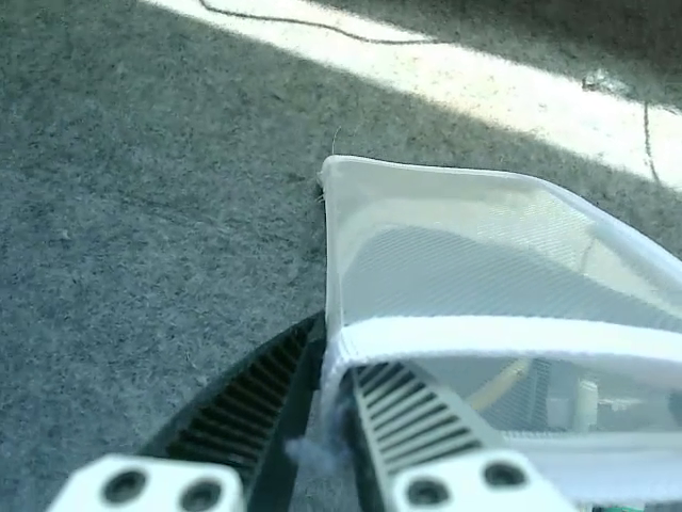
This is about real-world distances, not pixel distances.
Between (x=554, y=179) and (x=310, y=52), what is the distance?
0.584 ft

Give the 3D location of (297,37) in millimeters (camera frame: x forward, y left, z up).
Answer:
(320, 28, 144)

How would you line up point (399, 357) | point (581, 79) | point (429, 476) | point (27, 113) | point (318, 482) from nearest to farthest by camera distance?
1. point (429, 476)
2. point (399, 357)
3. point (318, 482)
4. point (27, 113)
5. point (581, 79)

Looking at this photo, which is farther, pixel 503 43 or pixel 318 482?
pixel 503 43

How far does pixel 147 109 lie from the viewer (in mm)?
302

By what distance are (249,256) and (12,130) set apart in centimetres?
16.6

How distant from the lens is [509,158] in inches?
12.17

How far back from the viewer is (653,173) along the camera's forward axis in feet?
1.026

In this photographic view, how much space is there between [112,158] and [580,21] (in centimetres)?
32.5

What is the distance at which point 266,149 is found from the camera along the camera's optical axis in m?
0.301

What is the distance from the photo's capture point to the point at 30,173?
28.9cm

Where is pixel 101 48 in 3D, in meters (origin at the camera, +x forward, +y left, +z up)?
(0.310, 0.153, 0.133)

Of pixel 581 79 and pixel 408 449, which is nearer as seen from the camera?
pixel 408 449

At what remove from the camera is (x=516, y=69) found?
32.4cm

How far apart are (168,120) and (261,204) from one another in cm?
8.0

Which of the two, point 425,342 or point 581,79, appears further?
point 581,79

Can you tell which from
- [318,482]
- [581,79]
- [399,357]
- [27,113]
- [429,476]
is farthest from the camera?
[581,79]

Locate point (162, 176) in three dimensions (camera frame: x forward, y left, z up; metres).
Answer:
(0.293, 0.108, 0.048)

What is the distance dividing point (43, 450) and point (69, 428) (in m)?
0.017

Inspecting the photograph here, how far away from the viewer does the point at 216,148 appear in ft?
0.980

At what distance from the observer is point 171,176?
11.53 inches

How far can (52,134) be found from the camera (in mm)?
295

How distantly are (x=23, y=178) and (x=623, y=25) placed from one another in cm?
40.7
